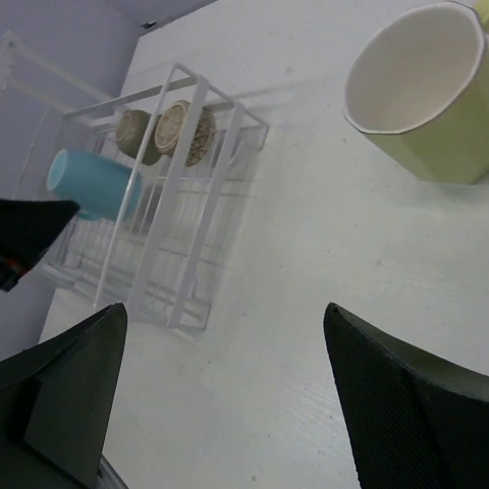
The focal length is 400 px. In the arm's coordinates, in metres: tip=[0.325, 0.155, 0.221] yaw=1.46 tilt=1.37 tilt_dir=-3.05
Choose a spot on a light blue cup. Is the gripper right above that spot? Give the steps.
Light blue cup: at (82, 177)
Spot straight below the gripper: (433, 356)
Error right in the image ≈ -0.328 m
Error up in the image ≈ 0.241 m
Image right, in the arm's axes = (cos(yaw), sin(yaw)) = (cos(1.46), sin(1.46)) = (0.111, 0.994)
Image up, in the arm's axes = (-sin(yaw), cos(yaw)) = (-0.994, 0.111)
Move = error right * image right + error up * image up = -0.328 * (0.111, 0.994) + 0.241 * (-0.994, 0.111) = (-0.276, -0.299) m
Target = tip + move = (0.325, 0.155) + (-0.276, -0.299) = (0.049, -0.144) m
Distance to move = sqrt((-0.276)^2 + (-0.299)^2) = 0.407 m
Lined up (within 0.02 m)? 0.407 >= 0.02, so no
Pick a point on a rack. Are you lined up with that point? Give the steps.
Rack: at (152, 245)
Spot straight below the gripper: (433, 356)
Error right in the image ≈ -0.202 m
Error up in the image ≈ 0.117 m
Image right, in the arm's axes = (cos(yaw), sin(yaw)) = (cos(1.46), sin(1.46)) = (0.111, 0.994)
Image up, in the arm's axes = (-sin(yaw), cos(yaw)) = (-0.994, 0.111)
Move = error right * image right + error up * image up = -0.202 * (0.111, 0.994) + 0.117 * (-0.994, 0.111) = (-0.139, -0.188) m
Target = tip + move = (0.325, 0.155) + (-0.139, -0.188) = (0.186, -0.033) m
Distance to move = sqrt((-0.139)^2 + (-0.188)^2) = 0.234 m
Lined up (within 0.02 m)? 0.234 >= 0.02, so no
